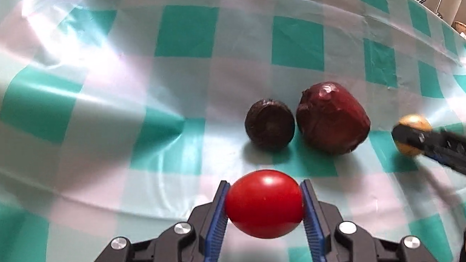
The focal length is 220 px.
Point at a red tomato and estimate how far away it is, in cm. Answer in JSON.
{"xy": [264, 208], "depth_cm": 9.3}
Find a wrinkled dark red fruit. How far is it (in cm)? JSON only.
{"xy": [333, 123], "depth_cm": 16.6}
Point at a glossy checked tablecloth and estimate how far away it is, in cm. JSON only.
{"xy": [182, 34], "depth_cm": 18.5}
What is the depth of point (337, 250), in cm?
6.9
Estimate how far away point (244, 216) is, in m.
0.094
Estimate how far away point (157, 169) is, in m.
0.144
